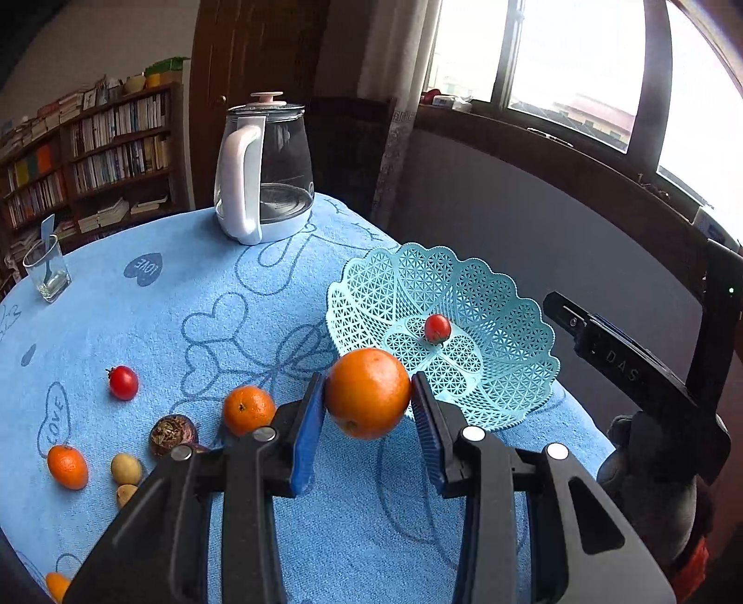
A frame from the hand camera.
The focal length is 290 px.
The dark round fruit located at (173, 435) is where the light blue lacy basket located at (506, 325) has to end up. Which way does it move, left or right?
left

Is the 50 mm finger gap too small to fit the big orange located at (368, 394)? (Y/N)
N

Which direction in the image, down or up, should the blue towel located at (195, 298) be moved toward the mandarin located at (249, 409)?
down

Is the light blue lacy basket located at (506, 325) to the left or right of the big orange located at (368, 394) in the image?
right

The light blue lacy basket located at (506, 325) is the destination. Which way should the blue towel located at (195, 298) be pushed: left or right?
right

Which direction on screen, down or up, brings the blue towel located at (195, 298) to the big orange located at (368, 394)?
down

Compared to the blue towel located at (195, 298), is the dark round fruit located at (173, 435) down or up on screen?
down

